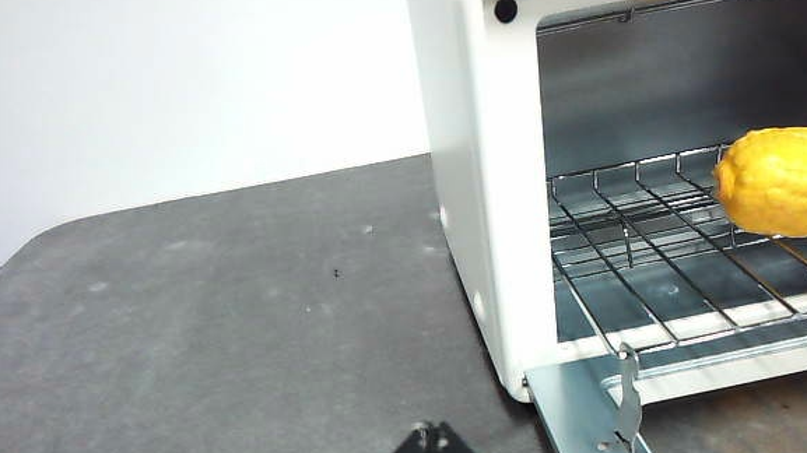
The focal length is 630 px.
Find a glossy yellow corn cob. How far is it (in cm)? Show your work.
Position in the image: (788, 181)
Endpoints: (792, 127), (792, 235)
Size in the image = 235 - 127 = 108 px
Actual size ≈ 4.4 cm
Distance from the camera = focal length · actual size / size in the image = 630 · 4.4 / 108 = 25.7 cm
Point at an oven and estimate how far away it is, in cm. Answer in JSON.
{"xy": [588, 101], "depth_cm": 43.6}
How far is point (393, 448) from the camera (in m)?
0.32
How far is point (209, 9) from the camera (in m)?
0.63
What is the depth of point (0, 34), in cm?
62.4
